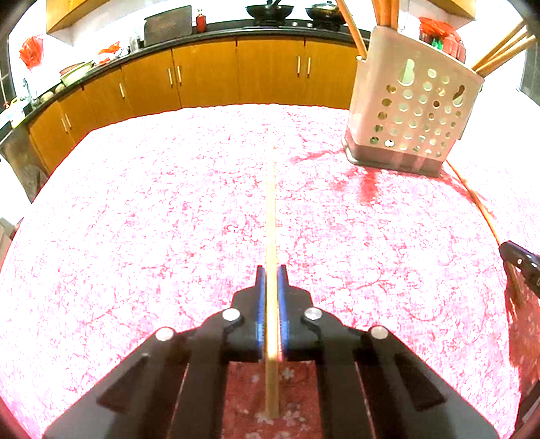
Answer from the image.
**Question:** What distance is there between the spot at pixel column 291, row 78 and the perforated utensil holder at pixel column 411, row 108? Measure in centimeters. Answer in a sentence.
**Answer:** Between the spot at pixel column 291, row 78 and the perforated utensil holder at pixel column 411, row 108, the distance is 117.0 cm.

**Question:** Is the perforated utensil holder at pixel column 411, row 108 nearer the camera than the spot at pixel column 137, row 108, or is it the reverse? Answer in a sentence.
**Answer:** Of the spot at pixel column 137, row 108 and the perforated utensil holder at pixel column 411, row 108, the one nearer the lens is the perforated utensil holder at pixel column 411, row 108.

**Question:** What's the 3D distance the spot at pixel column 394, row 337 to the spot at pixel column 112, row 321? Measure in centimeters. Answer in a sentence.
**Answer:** As the crow flies, the spot at pixel column 394, row 337 to the spot at pixel column 112, row 321 is 15.8 cm.

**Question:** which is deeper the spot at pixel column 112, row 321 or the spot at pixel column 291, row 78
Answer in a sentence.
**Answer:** Of the two, the spot at pixel column 112, row 321 and the spot at pixel column 291, row 78, the farther is the spot at pixel column 291, row 78.

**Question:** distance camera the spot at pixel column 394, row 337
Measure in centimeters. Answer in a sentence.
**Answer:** The range from the camera to the spot at pixel column 394, row 337 is 6.1 cm.

